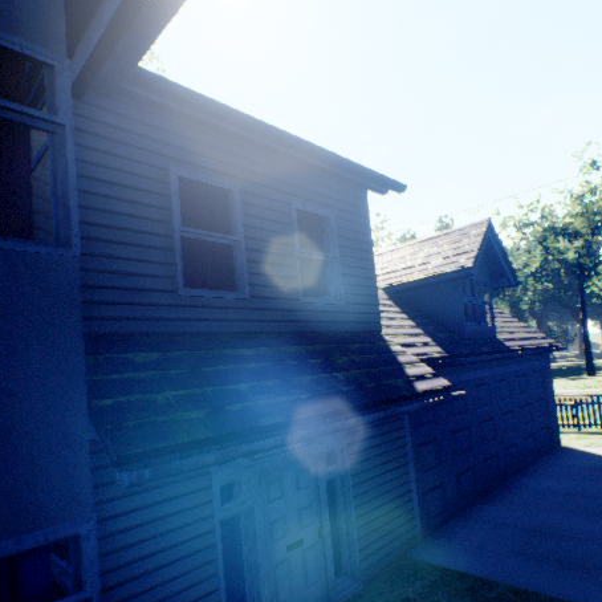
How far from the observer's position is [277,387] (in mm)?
4764

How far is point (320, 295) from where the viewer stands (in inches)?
292

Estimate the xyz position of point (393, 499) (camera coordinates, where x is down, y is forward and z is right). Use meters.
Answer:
(3.54, 7.25, 1.65)

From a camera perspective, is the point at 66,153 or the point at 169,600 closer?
the point at 66,153

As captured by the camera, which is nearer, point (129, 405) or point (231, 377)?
point (129, 405)

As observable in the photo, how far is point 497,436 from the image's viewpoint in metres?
10.8

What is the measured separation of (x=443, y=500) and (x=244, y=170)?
7.44 meters

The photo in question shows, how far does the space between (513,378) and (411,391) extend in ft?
25.7

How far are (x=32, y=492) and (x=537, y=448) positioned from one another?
1392 cm

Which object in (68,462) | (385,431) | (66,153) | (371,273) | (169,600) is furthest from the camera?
(371,273)

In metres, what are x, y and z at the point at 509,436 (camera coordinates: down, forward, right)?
(3.78, 11.36, 5.79)

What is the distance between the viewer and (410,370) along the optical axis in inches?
265

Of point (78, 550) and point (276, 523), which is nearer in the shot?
point (78, 550)

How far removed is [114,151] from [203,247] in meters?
1.57

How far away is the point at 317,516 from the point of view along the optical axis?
6.00 meters

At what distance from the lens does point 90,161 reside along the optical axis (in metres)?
4.70

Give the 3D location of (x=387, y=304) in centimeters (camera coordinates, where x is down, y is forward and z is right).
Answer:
(12, 1086, 223)

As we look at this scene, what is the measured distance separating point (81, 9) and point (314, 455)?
5.74 m

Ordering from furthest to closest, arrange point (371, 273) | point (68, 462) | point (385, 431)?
point (371, 273)
point (385, 431)
point (68, 462)

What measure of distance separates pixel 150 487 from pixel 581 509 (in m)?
8.77

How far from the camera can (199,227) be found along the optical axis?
603 centimetres

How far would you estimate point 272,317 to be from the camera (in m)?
6.07

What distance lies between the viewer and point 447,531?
8007mm
